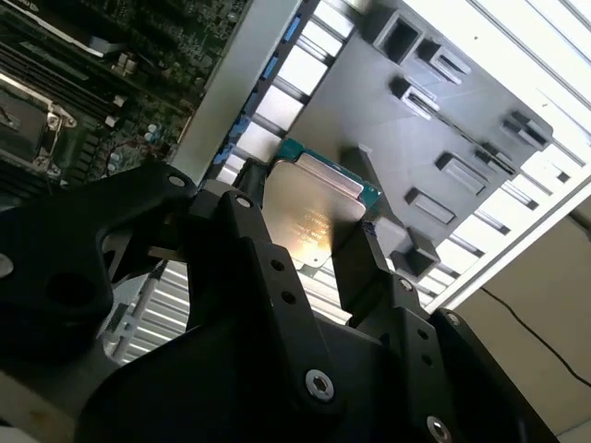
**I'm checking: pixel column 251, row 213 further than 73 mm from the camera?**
Yes

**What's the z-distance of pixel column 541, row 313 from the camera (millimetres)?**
1641 mm

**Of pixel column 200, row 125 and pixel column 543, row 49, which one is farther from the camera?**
Pixel column 543, row 49

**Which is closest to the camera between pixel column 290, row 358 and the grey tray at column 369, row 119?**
Pixel column 290, row 358

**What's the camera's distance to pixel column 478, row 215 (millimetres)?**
411 mm

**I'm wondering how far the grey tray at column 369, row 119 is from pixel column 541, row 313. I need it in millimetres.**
1746 mm

